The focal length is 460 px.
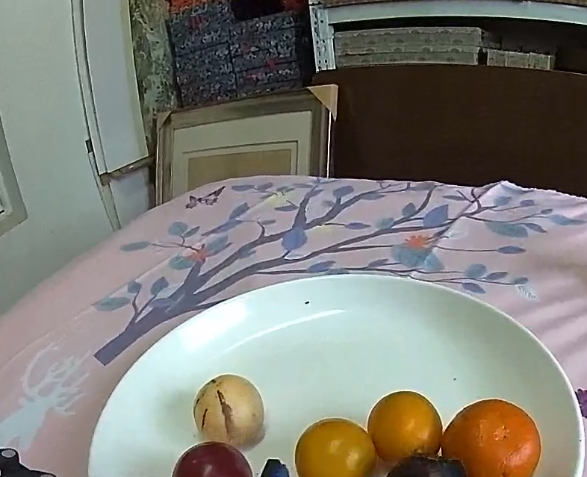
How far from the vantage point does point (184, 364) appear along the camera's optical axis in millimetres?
288

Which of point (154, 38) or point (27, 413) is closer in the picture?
point (27, 413)

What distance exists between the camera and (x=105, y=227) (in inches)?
58.53

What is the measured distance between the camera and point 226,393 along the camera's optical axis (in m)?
0.229

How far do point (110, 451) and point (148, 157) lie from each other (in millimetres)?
1494

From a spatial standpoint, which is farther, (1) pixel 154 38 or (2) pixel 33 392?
(1) pixel 154 38

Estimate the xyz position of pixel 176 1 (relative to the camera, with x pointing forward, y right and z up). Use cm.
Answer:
(149.8, -44.7, 89.1)

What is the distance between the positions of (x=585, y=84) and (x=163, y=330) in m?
1.029

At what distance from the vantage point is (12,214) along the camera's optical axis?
1.242 meters

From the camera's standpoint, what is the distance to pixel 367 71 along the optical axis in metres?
1.183

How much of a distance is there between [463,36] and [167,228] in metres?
0.908

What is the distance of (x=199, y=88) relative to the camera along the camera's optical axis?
157.9 centimetres

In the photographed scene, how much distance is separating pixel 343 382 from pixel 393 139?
3.296ft

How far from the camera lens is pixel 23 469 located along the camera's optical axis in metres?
0.154

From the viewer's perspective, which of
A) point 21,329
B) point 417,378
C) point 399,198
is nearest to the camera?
point 417,378

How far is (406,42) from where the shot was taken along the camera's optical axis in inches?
44.85

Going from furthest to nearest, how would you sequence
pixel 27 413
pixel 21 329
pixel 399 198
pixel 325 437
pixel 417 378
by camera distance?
pixel 399 198 → pixel 21 329 → pixel 27 413 → pixel 417 378 → pixel 325 437

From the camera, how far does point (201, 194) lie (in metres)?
0.713

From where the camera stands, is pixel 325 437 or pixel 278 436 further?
pixel 278 436

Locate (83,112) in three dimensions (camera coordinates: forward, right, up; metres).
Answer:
(1.361, -0.685, 0.444)

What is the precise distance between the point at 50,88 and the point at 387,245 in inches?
50.36

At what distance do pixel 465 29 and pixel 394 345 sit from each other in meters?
1.055

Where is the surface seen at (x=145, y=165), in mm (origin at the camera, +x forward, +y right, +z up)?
(1584, -528, 280)
